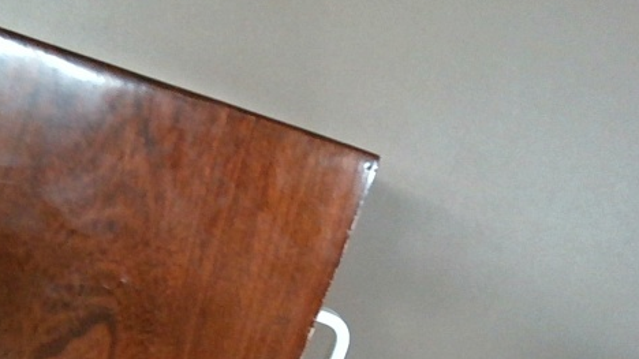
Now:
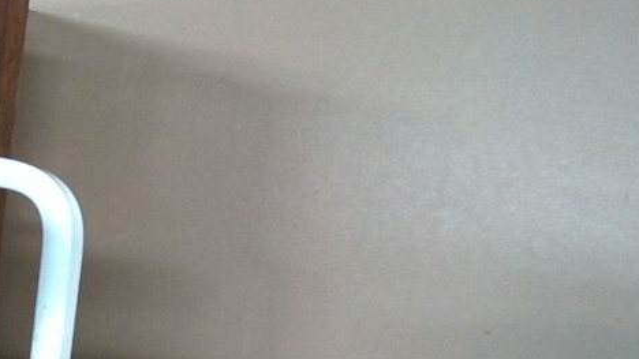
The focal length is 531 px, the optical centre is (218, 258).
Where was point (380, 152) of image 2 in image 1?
[516, 282]
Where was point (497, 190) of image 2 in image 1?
[577, 316]
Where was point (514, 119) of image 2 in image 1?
[598, 279]
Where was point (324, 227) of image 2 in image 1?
[472, 318]
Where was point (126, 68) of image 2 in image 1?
[379, 204]
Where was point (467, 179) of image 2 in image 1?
[561, 307]
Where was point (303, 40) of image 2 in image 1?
[490, 209]
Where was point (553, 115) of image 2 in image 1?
[621, 281]
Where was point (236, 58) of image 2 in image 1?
[447, 211]
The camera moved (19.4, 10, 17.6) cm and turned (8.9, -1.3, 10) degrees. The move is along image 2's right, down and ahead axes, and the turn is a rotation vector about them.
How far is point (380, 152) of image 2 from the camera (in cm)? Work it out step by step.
In image 1: (516, 282)
Lens distortion: small
Without the rotation = (516, 282) rotated by (-8.9, 1.3, -10) degrees = (543, 311)
Shift in x = 543 - 380 = 163 px
Pixels from centre = 543 - 218 = 325 px
Depth = (focal length * move right - pixels from centre * move ahead) / shift = (531 * 19.4 - 325 * 17.6) / 163 = (10301.4 - 5720) / 163 = 4581.4 / 163 = 28.1 cm
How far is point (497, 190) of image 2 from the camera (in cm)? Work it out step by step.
In image 1: (577, 316)
Lens distortion: small
Without the rotation = (577, 316) rotated by (-8.9, 1.3, -10) degrees = (615, 335)
Shift in y = 335 - 190 = 145 px
Pixels from centre = 335 - 258 = 77 px
Depth = (focal length * move down - pixels from centre * move ahead) / shift = (531 * 10 - 77 * 17.6) / 145 = (5310 - 1355.2) / 145 = 3954.8 / 145 = 27.3 cm
